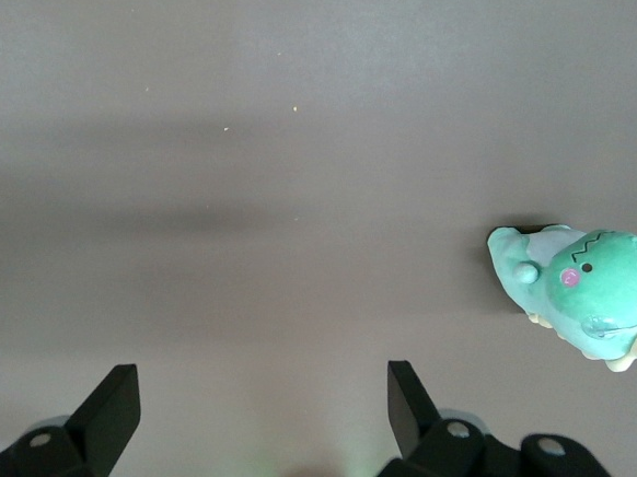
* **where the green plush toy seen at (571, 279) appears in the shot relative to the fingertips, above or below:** Above.
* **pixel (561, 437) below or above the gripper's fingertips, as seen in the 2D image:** Below.
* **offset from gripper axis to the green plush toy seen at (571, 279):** Right 273 mm; down 25 mm.
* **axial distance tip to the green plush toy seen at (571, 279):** 222 mm.
